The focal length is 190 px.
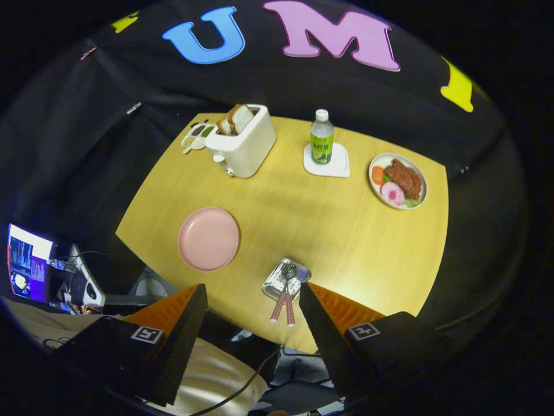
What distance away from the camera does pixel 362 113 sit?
530 mm

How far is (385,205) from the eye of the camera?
17.69 inches

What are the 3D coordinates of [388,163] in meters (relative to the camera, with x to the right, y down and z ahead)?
(0.334, -0.154, 0.481)

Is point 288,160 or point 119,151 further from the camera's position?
point 119,151

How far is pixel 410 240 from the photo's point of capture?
0.398 meters

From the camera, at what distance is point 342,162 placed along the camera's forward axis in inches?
20.58

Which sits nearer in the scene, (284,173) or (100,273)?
(284,173)

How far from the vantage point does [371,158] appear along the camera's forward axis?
1.693 ft

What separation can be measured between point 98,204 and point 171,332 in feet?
4.084

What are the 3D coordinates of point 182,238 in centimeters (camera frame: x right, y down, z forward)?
(-28.4, 10.4, 51.3)

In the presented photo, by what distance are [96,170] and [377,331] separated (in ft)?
4.145

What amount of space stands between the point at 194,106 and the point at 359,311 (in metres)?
1.087

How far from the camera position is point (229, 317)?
16.18 inches

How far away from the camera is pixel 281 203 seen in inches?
20.50

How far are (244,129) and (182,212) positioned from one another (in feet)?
1.214

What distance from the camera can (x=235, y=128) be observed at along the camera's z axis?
1.484 feet

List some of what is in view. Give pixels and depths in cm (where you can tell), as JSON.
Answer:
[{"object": "white toaster", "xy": [242, 144], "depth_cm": 44.4}, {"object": "wooden table", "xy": [341, 242], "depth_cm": 44.1}, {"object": "white coaster", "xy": [329, 169], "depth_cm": 52.3}, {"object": "bottle", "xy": [322, 138], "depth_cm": 41.5}, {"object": "pink plate", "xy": [208, 238], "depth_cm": 51.5}, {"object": "wire cutlery holder", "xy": [285, 278]}]

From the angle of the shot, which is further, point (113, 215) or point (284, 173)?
point (113, 215)
